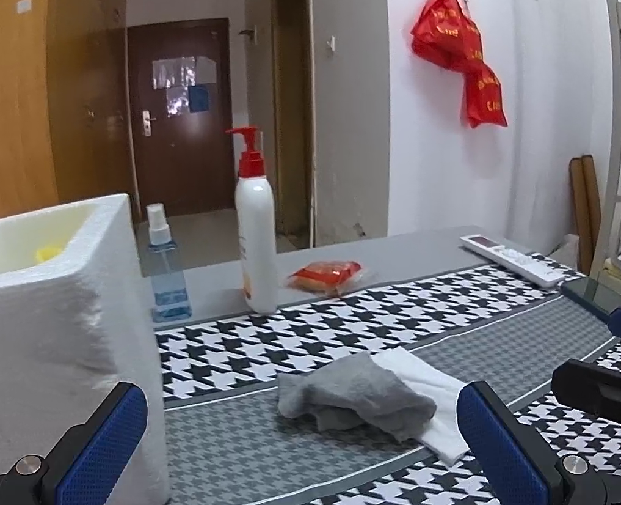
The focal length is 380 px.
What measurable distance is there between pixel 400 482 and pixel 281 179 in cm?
279.2

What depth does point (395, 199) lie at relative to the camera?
1502 millimetres

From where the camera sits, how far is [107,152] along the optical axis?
6.996 feet

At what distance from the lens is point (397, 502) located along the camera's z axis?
0.617ft

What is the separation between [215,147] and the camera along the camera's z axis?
3.662 metres

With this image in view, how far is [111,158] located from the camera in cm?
226.1

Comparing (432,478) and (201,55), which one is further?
(201,55)

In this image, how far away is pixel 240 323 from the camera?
1.286ft

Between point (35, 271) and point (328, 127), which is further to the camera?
point (328, 127)

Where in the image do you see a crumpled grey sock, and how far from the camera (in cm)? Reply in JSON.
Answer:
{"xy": [352, 396], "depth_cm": 22.8}

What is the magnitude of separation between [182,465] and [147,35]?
3.940 metres

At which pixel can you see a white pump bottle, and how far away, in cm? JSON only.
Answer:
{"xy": [254, 240], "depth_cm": 37.9}

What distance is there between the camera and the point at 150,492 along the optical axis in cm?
16.9

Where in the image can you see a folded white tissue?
(447,420)

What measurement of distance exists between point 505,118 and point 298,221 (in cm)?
186.3

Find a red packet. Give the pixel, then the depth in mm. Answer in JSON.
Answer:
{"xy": [326, 273], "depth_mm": 456}

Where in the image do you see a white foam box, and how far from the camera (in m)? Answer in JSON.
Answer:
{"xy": [5, 356], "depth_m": 0.117}

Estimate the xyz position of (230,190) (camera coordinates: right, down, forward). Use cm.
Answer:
(-83.6, -65.6, 386.0)

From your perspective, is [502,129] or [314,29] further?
[314,29]

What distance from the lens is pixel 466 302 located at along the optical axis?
42.0cm

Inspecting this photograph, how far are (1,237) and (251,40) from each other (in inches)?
140.29

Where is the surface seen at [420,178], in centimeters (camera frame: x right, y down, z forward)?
(45.8, -31.2, 150.6)

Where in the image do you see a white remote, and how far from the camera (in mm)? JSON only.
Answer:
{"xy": [511, 257], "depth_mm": 504}
